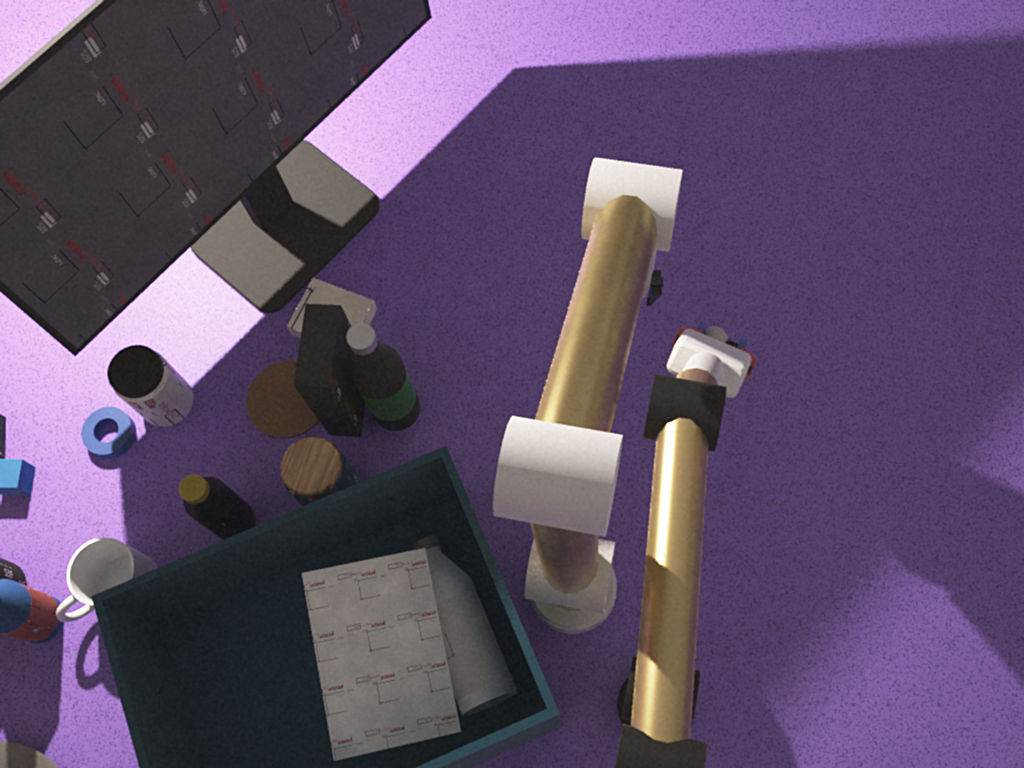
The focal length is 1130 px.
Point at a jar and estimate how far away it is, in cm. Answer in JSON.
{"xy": [150, 385], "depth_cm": 131.4}
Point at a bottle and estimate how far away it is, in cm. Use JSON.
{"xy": [216, 506], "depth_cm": 125.1}
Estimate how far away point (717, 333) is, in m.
1.286
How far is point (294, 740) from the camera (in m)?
1.272
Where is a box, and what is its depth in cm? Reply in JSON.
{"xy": [329, 371], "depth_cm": 123.3}
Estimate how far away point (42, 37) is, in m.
1.646
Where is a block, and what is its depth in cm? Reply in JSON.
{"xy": [16, 477], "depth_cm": 137.0}
